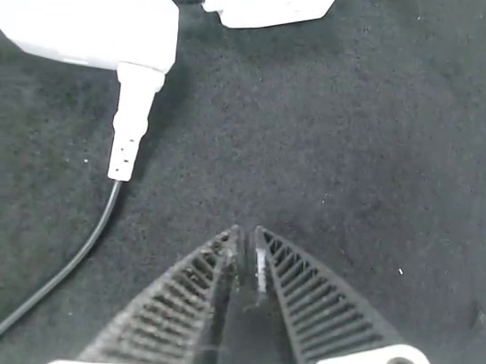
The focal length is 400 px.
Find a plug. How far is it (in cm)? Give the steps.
Pixel: (246, 3)
Edges: (203, 3), (332, 3)
Span in pixels = 332 - 203 = 129 px
True span ≈ 4.8 cm
Depth = focal length · true span / span in pixels = 400 · 4.8 / 129 = 14.9 cm
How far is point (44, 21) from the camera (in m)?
0.113
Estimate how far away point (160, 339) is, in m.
0.088
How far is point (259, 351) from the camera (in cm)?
15.4
